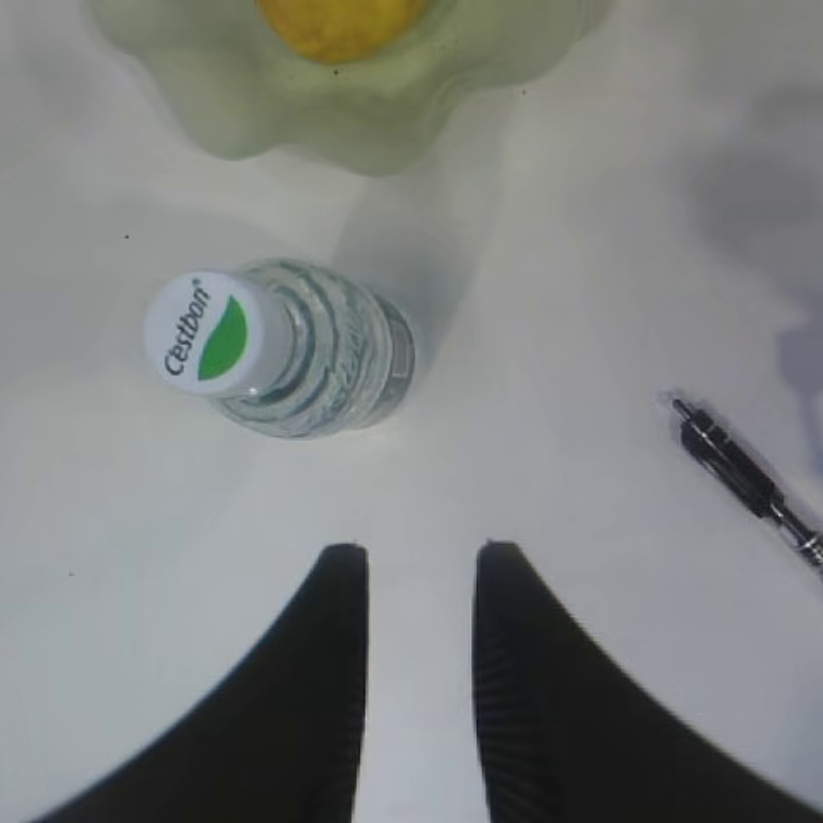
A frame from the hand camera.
sideways move needed to align with the pen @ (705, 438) in mm? Answer in JSON. Positive means right.
=> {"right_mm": 119}
Need depth of the pen from the camera. (in mm) Answer in JSON.
=> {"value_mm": 344}
how should the end effector move to reach the bottle @ (290, 347), relative to itself
(in mm) Answer in JSON. Positive means right and down and forward.
=> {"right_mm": -32, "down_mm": -3, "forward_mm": 106}
